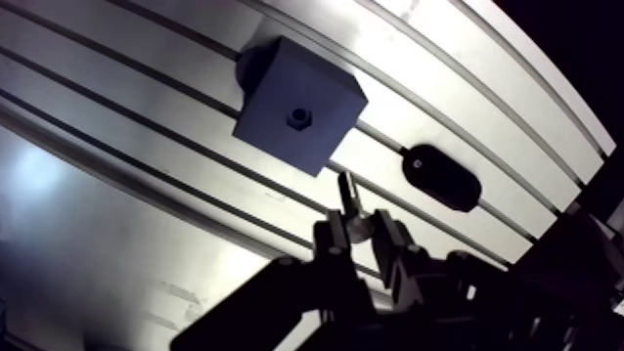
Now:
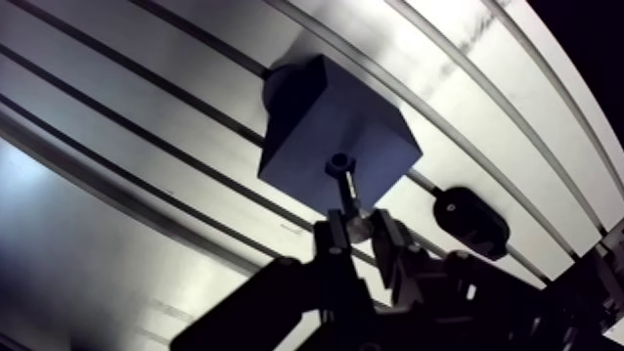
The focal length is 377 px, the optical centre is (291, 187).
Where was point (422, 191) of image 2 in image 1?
[388, 151]
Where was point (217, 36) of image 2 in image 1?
[195, 30]
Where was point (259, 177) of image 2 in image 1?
[234, 135]
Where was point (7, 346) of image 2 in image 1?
[23, 350]
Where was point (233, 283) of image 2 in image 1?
[228, 254]
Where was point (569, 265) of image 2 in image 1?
[552, 221]
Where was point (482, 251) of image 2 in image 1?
[454, 206]
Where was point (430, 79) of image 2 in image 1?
[379, 47]
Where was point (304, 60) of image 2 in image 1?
[268, 41]
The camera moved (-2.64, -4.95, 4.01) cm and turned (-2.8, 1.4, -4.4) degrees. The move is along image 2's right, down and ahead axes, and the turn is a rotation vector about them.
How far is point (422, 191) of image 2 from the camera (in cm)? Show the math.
Same point in image 1: (388, 151)
Lens distortion: small
Without the rotation = (388, 151) rotated by (2.8, -1.4, 4.4) degrees = (382, 140)
Shift in y = 140 - 191 = -51 px
Pixels from centre = 140 - 187 = -47 px
Depth = (focal length × move down - pixels from centre × move ahead) / shift = (377 × (-4.95) - (-47) × 4.01) / (-51) = (-1866.15 - (-188.47)) / (-51) = -1677.68 / (-51) = 32.9 cm
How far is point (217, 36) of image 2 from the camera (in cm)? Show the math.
Same point in image 1: (195, 30)
Lens distortion: too large to triangulate
Depth by eye ≈ 25.1 cm
